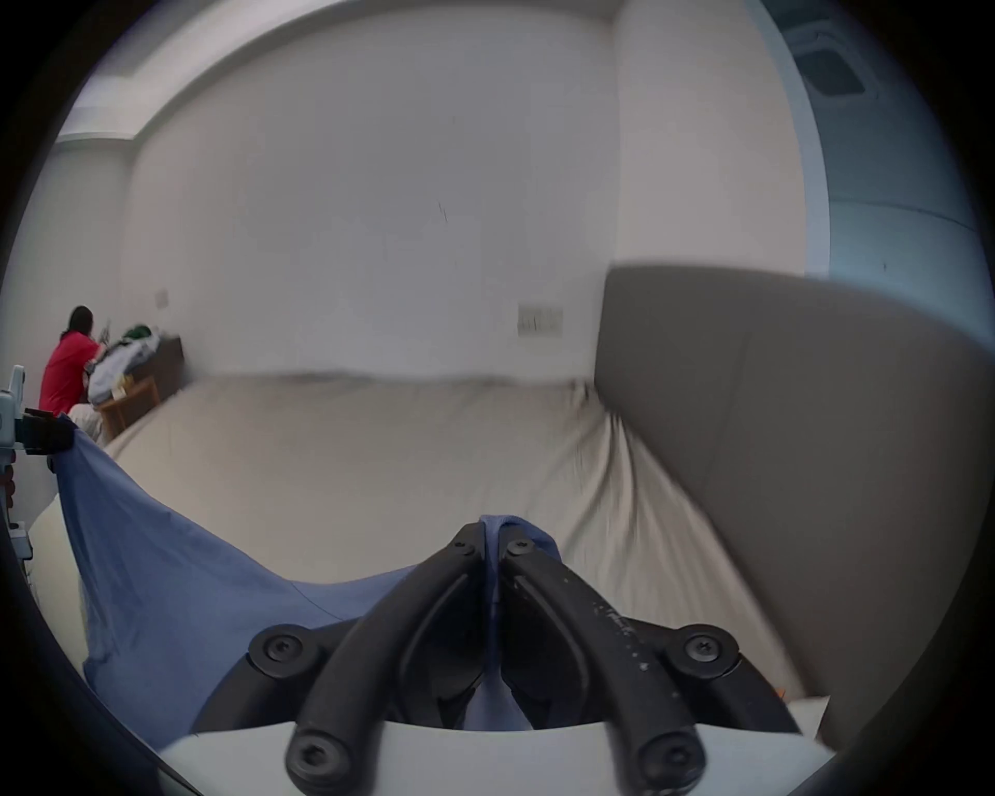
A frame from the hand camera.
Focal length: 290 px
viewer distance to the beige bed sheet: 580 millimeters.
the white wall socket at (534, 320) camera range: 1126 millimeters.
